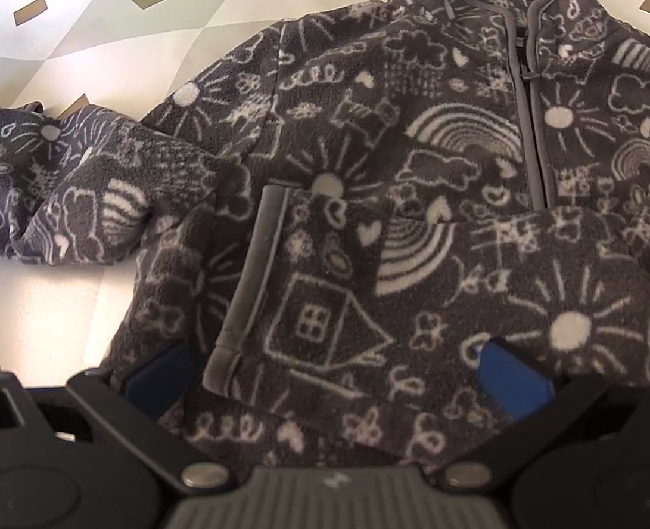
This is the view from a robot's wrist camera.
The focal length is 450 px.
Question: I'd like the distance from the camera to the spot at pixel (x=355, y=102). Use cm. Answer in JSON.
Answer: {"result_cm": 21.9}

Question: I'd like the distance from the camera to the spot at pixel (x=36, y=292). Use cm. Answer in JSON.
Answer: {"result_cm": 21.8}

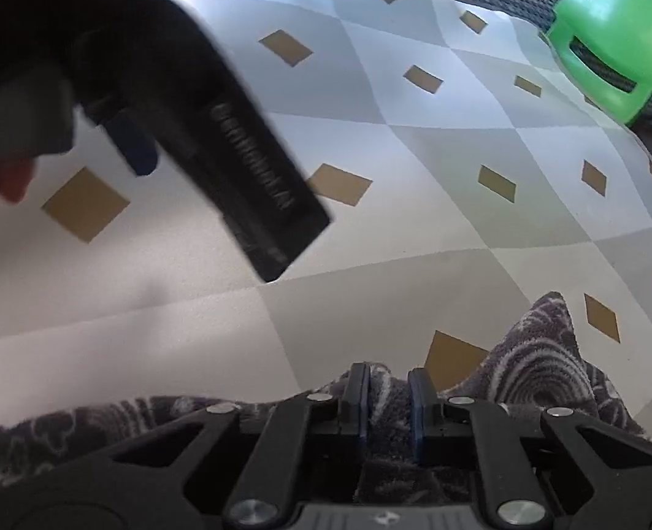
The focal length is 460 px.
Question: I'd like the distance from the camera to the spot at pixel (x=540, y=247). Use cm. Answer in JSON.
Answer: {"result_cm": 38.7}

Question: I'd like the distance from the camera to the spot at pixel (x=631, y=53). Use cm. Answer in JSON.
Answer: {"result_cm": 62.6}

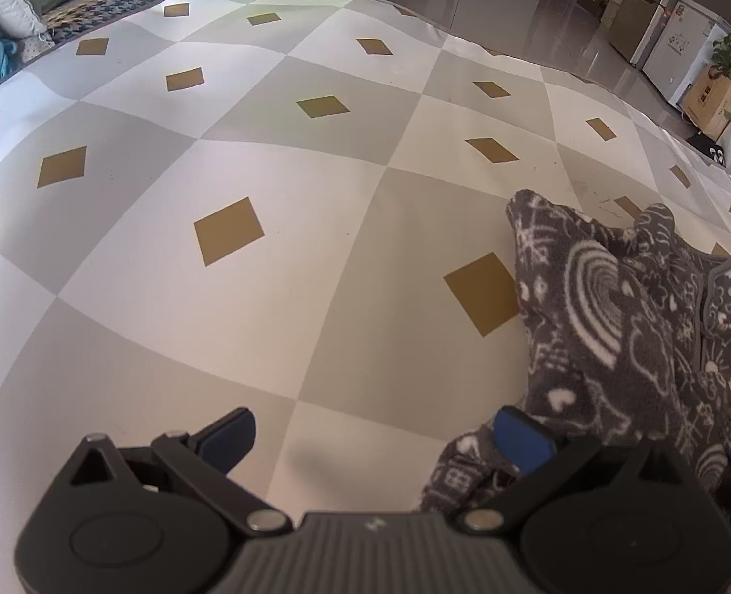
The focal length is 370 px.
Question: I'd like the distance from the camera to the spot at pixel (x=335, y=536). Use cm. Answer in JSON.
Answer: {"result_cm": 5.3}

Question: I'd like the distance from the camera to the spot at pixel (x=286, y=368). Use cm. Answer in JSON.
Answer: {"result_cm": 18.3}

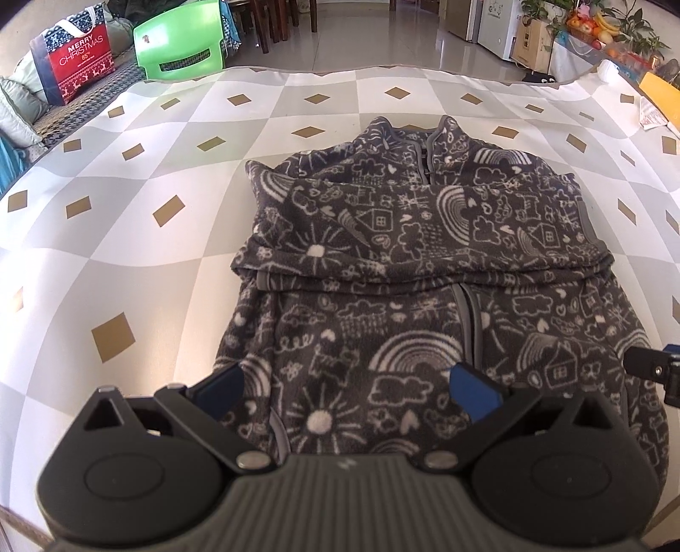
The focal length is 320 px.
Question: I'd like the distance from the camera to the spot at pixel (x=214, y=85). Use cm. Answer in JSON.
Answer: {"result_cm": 58.2}

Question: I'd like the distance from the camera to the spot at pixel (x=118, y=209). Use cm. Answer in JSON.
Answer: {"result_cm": 35.6}

